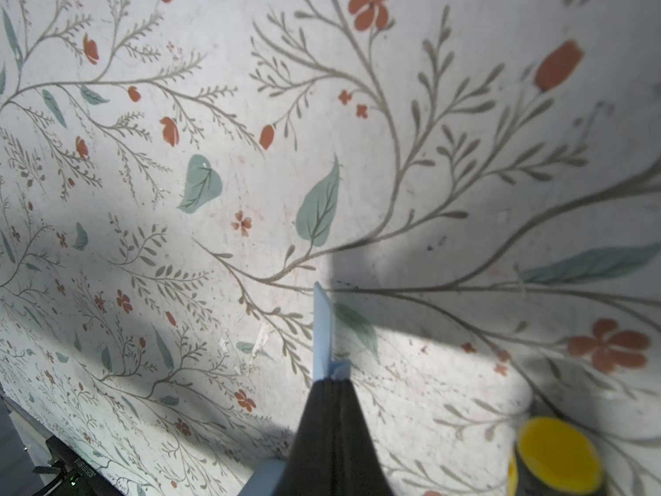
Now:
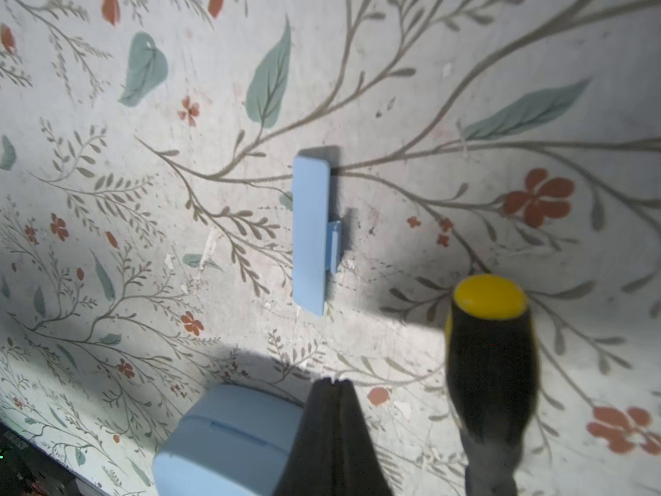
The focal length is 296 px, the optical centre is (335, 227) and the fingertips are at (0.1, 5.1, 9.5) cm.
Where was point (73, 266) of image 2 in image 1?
[136, 335]
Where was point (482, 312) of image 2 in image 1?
[553, 480]
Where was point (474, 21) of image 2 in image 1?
[531, 177]
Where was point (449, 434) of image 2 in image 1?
out of view
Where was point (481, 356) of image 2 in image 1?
out of view
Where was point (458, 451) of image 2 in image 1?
out of view
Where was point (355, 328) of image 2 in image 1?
[408, 433]
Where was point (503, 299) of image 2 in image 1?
[575, 472]
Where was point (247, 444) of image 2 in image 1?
out of view
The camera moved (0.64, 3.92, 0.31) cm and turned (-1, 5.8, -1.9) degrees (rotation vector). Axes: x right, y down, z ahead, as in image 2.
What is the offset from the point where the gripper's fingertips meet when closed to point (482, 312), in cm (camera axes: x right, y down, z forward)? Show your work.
In image 1: (553, 480)
Lens distortion: small
Without the rotation = (553, 480) rotated by (1, -5.8, 1.9) degrees = (500, 462)
Shift in y = 462 - 312 = 150 px
Pixels from centre = 462 - 227 = 235 px
Depth = (focal length * move down - pixels from centre * move ahead) / shift = (296 * 3.92 - 235 * 0.31) / 150 = (1160.32 - 72.85) / 150 = 1087.47 / 150 = 7.2 cm
Right of the camera = (x - centre x) * depth / focal length = (482 - 335) * 7.2 / 296 = 3.6 cm
Down from the camera = (y - centre y) * depth / focal length = (312 - 227) * 7.2 / 296 = 2.1 cm
From the fingertips = (right, down, depth) - fingertips = (3.6, 2.1, 7.2) - (0.1, 5.1, 9.5) = (3.5, -3.0, -2.3) cm
If I closed now, would that point be between the fingertips? no
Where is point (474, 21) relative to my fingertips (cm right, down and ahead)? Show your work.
In image 1: (531, 177)
Lens distortion: small
Without the rotation = (531, 177) rotated by (1, -5.8, 1.9) degrees = (492, 180)
Shift in y = 180 - 21 = 159 px
Pixels from centre = 180 - 227 = -47 px
Depth = (focal length * move down - pixels from centre * move ahead) / shift = (296 * 3.92 - (-47) * 0.31) / 159 = (1160.32 - (-14.57)) / 159 = 1174.89 / 159 = 7.4 cm
Right of the camera ≈ 3.5 cm
Down from the camera ≈ -4.8 cm
From the fingertips = (right, down, depth) - fingertips = (3.5, -4.8, 7.4) - (0.1, 5.1, 9.5) = (3.4, -9.9, -2.1) cm
If I closed now, would that point be between the fingertips? no
